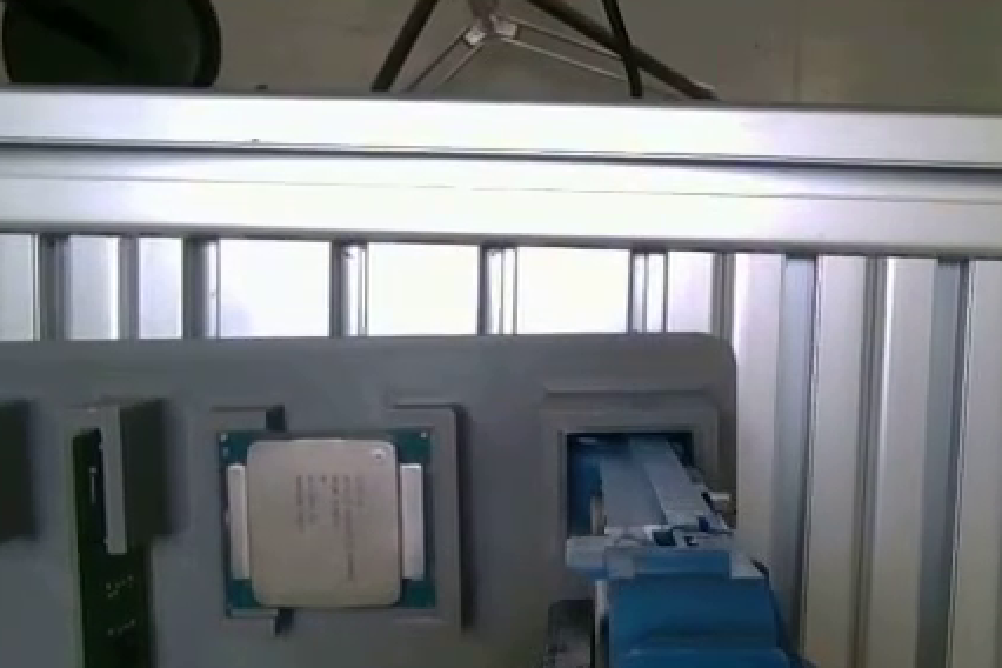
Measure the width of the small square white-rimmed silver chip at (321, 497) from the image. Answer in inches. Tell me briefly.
The small square white-rimmed silver chip at (321, 497) is roughly 1.5 in across.
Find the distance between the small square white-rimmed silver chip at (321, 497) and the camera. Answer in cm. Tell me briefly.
Measured from the camera, the small square white-rimmed silver chip at (321, 497) is 22.7 cm away.
